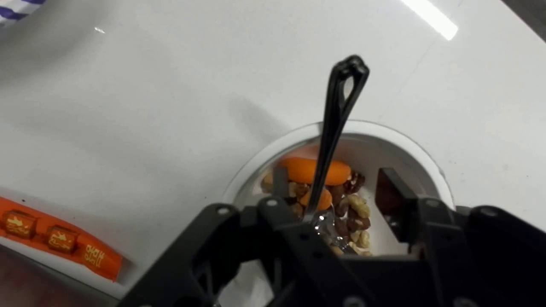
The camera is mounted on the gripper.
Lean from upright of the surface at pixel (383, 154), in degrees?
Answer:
27°
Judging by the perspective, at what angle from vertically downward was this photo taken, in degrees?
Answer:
14°
